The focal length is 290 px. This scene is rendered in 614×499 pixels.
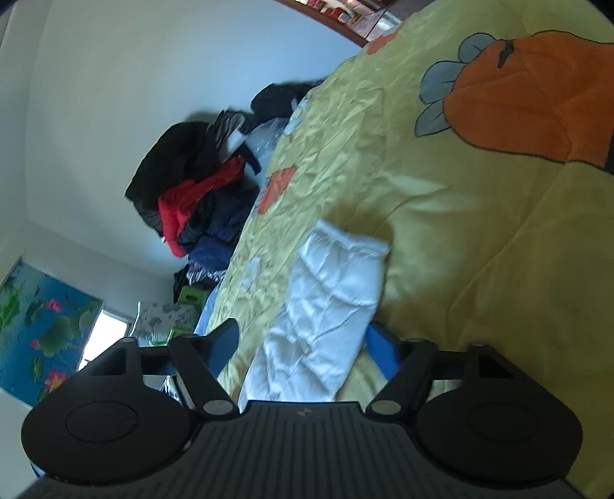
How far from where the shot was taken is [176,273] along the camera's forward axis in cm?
260.9

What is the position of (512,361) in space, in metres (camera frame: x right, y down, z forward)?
(0.079, 0.039, 0.081)

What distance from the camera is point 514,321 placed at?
0.284 ft

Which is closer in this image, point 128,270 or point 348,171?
point 348,171

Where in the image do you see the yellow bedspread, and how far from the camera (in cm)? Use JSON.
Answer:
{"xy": [461, 230], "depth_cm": 12.5}

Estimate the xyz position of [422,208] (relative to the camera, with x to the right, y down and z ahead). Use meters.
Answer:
(0.069, -0.028, 0.155)

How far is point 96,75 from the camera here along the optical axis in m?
1.321

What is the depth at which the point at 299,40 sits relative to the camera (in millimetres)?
1384

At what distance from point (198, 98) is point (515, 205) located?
1955 millimetres

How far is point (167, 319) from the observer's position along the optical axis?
2.036 meters

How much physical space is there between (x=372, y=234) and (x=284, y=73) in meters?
1.760

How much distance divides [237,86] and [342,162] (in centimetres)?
168.5

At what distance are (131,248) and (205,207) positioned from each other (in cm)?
160.5

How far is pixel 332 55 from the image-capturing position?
145.8 centimetres

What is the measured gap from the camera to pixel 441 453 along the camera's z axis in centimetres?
4.0

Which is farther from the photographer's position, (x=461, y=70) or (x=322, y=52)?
(x=322, y=52)

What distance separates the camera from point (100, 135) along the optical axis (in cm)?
164.2

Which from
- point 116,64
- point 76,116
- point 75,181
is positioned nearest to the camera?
point 116,64
